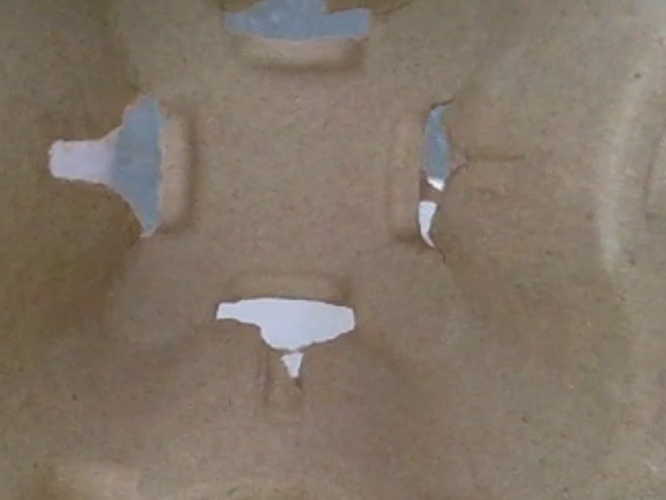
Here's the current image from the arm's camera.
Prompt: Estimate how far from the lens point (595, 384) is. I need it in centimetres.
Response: Measured from the camera, point (595, 384) is 10 centimetres away.

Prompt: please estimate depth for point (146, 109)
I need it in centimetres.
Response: The range from the camera to point (146, 109) is 12 centimetres.

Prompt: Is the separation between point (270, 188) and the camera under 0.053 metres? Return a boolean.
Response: False

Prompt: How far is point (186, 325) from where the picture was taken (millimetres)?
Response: From the viewpoint of this photo, point (186, 325) is 121 millimetres away.

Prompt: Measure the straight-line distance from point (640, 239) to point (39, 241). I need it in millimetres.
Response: The segment joining point (640, 239) and point (39, 241) has a length of 70 millimetres.

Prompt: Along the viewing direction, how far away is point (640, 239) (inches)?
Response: Looking through the camera, point (640, 239) is about 4 inches away.

